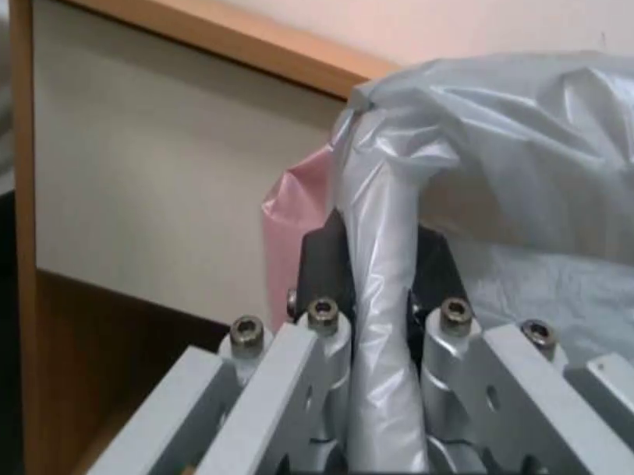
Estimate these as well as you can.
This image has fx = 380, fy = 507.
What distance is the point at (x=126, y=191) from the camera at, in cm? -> 27.0 cm
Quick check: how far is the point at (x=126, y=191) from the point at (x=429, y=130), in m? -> 0.226 m
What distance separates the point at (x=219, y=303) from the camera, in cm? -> 28.9 cm
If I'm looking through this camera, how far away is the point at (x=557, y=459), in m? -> 0.062 m
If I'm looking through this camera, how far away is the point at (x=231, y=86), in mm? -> 241 mm
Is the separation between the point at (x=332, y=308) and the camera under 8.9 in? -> Yes
